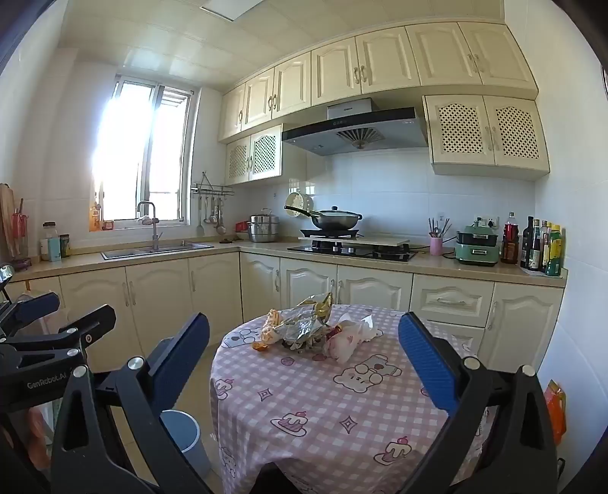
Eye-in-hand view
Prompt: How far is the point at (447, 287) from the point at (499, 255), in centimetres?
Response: 65.6 cm

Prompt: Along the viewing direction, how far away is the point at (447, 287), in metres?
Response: 0.913 m

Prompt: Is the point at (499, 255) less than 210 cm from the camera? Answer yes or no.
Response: Yes

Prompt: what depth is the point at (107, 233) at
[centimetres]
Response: 133.6 cm

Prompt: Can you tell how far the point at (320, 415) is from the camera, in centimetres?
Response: 28.2 cm

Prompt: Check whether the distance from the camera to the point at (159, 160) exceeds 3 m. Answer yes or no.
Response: No

